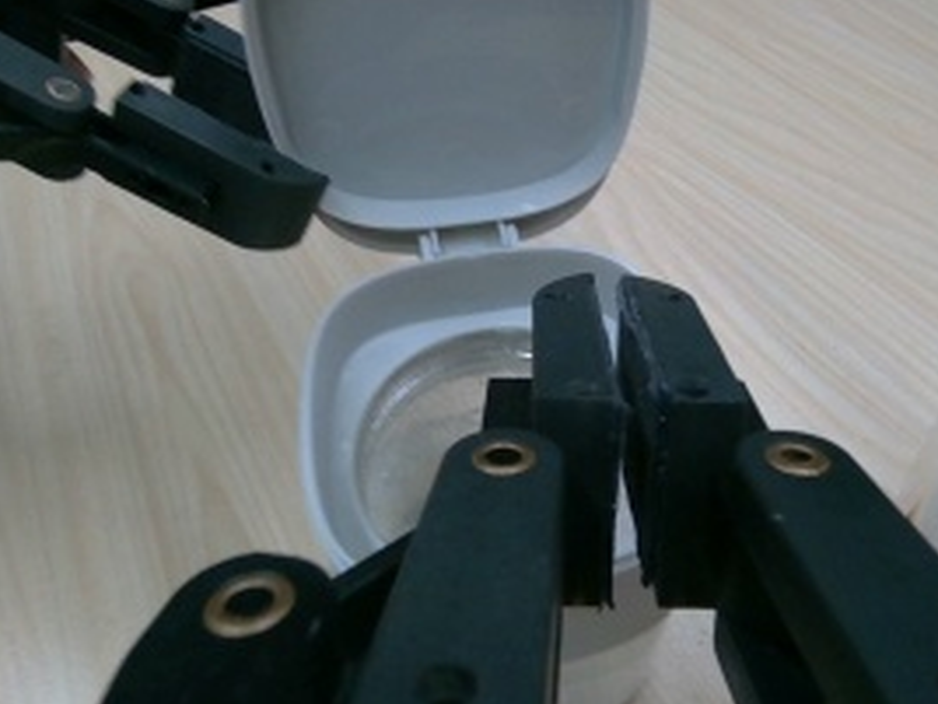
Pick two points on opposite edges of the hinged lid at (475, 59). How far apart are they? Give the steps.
Physical span ≈ 7.8 cm
Edge pixels: (250, 59), (642, 59)
Span in pixels = 642 - 250 = 392 px
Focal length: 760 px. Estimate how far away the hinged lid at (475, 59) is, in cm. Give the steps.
Distance = focal length * physical span / span in pixels = 760 * 7.8 / 392 = 15.1 cm
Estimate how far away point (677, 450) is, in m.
0.076
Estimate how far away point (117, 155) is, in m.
0.135
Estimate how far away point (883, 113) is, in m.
0.393
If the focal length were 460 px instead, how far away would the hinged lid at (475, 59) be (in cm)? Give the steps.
Distance = focal length * physical span / span in pixels = 460 * 7.8 / 392 = 9.2 cm
